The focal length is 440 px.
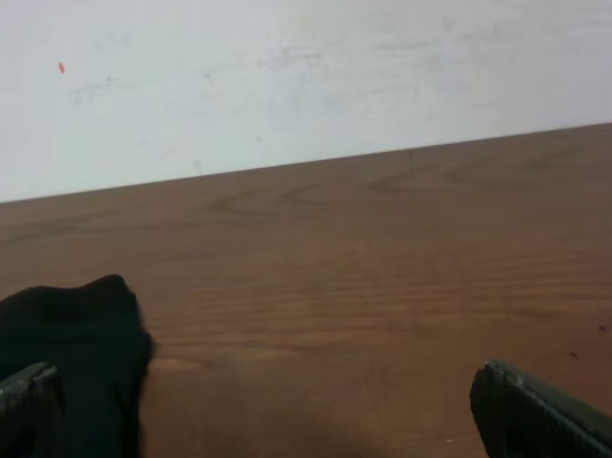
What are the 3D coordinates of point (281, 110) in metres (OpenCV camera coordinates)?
(-0.032, -0.153, 0.567)

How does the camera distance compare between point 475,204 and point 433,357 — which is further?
point 475,204

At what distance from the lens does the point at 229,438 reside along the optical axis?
0.866ft

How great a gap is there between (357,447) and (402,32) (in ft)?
1.561

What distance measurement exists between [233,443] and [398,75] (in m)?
0.479

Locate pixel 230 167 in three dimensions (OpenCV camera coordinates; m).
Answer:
(-0.104, -0.085, 0.595)

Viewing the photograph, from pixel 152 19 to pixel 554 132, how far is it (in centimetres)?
56.1

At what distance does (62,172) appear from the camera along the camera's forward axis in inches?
22.06

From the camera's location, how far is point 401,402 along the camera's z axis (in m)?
0.283

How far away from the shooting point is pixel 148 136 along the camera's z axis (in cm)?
55.3

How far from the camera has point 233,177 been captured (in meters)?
0.589

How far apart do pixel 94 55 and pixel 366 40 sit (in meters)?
0.327

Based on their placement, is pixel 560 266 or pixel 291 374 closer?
pixel 291 374

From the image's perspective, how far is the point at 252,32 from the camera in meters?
0.512

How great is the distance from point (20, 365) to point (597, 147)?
2.236ft

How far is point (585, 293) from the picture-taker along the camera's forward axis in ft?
1.185

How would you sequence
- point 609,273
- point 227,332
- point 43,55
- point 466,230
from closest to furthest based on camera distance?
point 227,332 → point 609,273 → point 466,230 → point 43,55

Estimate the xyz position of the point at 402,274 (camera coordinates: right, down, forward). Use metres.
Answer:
(0.084, 0.040, 0.393)

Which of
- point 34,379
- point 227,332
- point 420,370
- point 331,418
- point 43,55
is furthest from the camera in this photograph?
point 43,55

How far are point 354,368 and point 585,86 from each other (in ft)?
1.821

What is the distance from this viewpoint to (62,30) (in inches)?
18.75

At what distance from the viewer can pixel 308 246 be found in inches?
17.25

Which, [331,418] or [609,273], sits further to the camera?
[609,273]
